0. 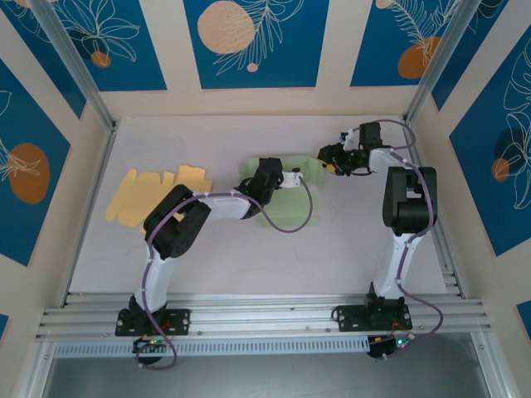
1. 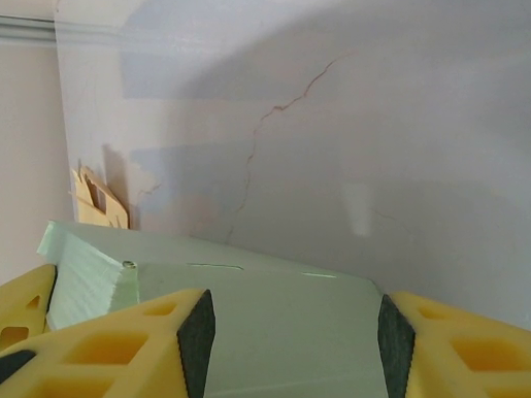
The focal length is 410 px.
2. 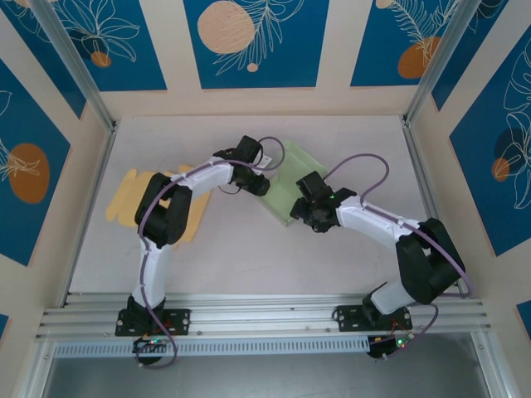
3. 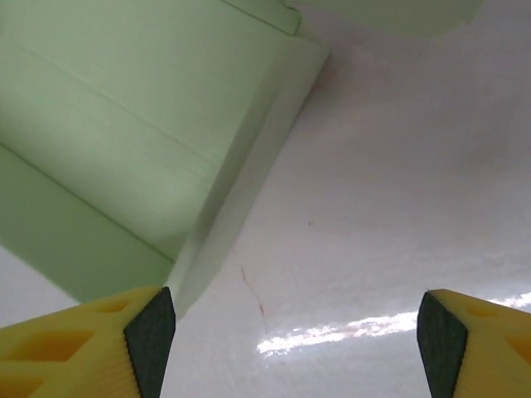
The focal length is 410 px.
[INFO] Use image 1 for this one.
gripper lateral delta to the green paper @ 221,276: 0.03 meters left
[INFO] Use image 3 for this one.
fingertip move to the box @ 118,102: 0.07 meters left, then 0.02 meters up, then 0.08 meters forward
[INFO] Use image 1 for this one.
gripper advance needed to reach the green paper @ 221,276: 0.04 meters
